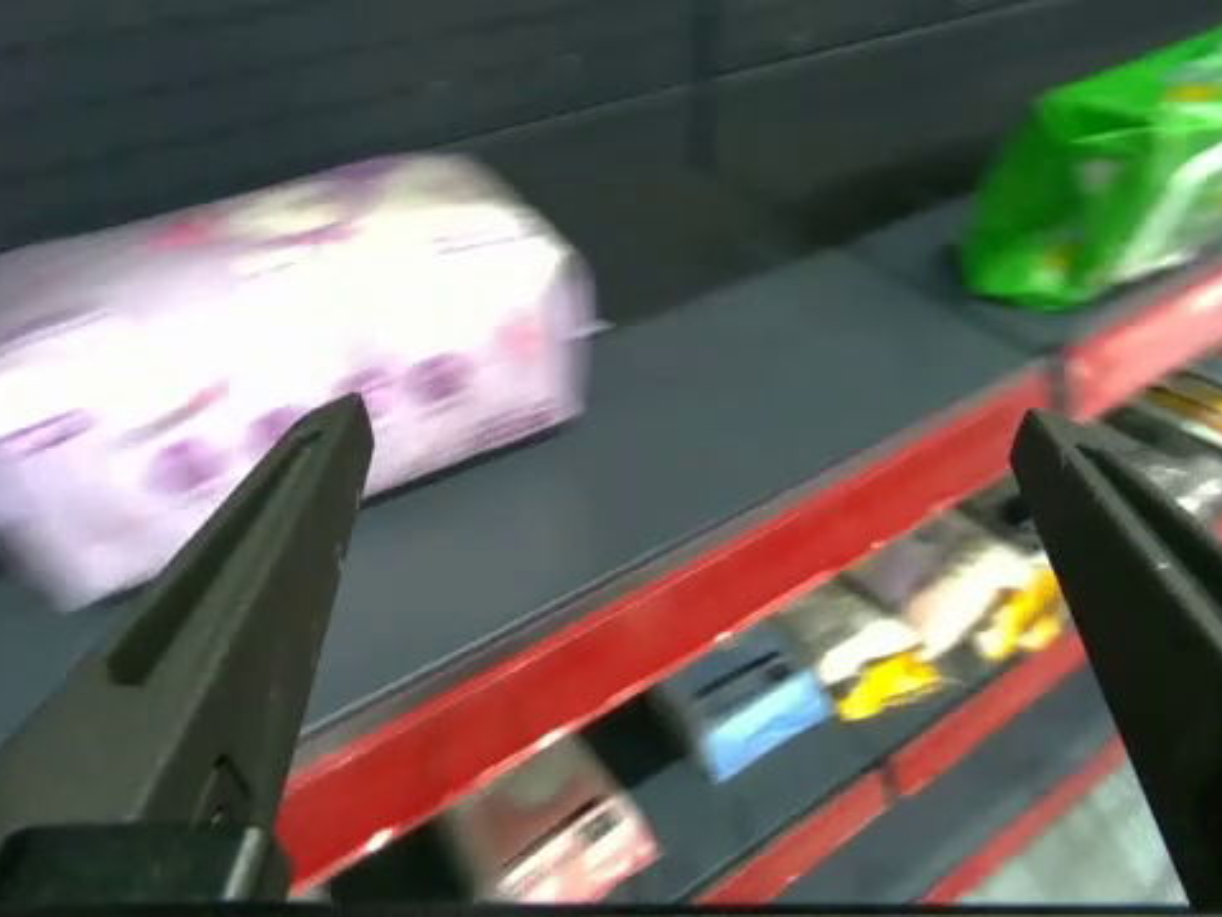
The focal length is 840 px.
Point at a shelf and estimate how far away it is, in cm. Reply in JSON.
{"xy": [663, 523], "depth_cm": 34.4}
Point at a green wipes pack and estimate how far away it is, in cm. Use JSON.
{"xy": [1159, 141], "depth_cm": 36.9}
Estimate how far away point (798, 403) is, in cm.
39.8
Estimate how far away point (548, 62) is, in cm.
52.6
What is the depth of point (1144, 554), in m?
0.095
